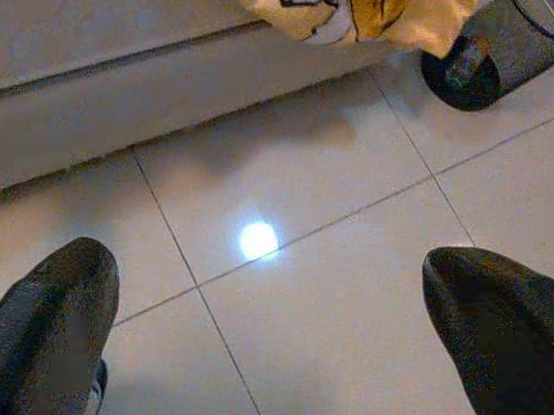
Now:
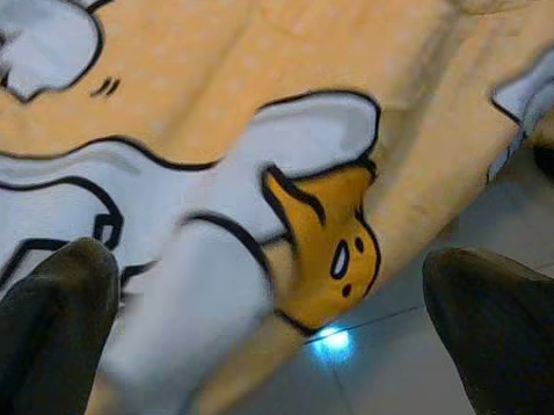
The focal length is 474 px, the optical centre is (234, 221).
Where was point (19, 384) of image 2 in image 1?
on the gripper
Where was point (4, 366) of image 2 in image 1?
on the gripper
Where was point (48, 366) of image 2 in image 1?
on the gripper
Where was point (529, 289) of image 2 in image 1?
on the gripper
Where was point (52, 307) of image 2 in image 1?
on the gripper
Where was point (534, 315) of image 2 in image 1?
on the gripper
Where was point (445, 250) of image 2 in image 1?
on the gripper
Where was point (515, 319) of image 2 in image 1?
on the gripper
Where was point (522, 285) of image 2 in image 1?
on the gripper
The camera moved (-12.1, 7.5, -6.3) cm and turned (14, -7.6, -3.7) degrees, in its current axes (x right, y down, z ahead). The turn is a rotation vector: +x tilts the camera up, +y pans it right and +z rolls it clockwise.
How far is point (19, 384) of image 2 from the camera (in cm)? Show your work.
Match in image 1: it moves with the camera, so can't triangulate
Depth ≈ 6.0 cm
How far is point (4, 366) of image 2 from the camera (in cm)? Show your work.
Match in image 1: it moves with the camera, so can't triangulate
Depth ≈ 6.1 cm
